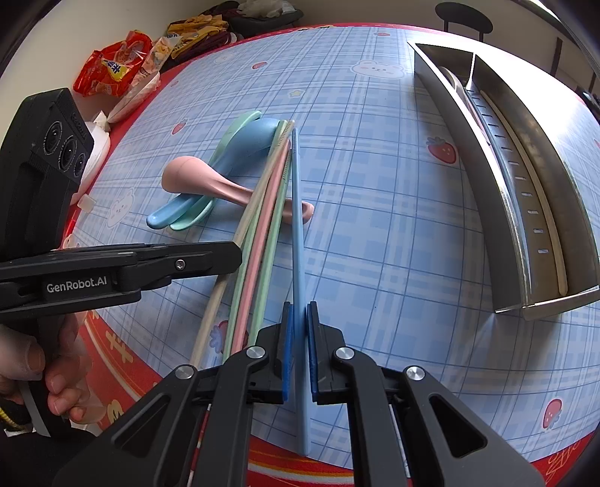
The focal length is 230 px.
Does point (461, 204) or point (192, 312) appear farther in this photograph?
point (192, 312)

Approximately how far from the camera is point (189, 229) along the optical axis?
0.183m

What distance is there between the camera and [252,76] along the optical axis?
10.45 inches

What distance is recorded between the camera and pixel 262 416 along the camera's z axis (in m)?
0.116

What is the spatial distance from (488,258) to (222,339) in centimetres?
18.3

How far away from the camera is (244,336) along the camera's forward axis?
130 millimetres

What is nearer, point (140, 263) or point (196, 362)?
point (140, 263)

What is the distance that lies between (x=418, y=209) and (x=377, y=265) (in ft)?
0.157

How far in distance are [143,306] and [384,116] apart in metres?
0.277

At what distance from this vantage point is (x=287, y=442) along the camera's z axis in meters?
0.105

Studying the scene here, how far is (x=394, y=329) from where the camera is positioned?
116 millimetres

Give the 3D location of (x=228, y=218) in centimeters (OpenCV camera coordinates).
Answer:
(-5.5, -2.4, 17.5)

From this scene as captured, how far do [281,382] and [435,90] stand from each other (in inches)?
9.76

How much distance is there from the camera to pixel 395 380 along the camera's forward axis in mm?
67

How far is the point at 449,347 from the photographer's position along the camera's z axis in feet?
0.336

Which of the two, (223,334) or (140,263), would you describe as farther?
(223,334)

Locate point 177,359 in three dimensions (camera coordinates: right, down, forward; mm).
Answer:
(-93, 84, 144)

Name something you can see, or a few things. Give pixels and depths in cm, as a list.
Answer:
- blue plaid tablecloth (394,209): 14.1 cm
- blue chopstick (296,209): 14.4 cm
